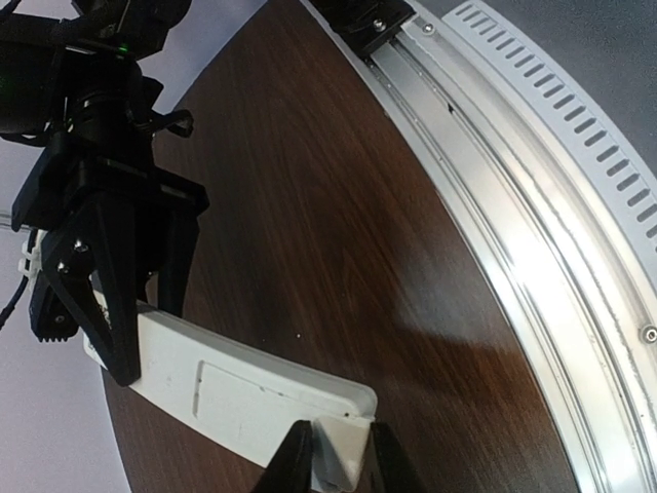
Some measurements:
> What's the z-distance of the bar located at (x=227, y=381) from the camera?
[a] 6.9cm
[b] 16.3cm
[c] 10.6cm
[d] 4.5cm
[c] 10.6cm
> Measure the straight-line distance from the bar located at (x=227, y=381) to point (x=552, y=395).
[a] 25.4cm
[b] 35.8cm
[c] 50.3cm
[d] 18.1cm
[d] 18.1cm
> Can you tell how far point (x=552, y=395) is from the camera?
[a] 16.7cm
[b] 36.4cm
[a] 16.7cm
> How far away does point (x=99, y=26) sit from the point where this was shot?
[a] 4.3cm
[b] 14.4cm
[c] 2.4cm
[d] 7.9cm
[b] 14.4cm
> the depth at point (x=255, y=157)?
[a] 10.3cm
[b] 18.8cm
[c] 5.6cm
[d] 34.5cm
[d] 34.5cm
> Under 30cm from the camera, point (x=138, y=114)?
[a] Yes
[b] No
[a] Yes
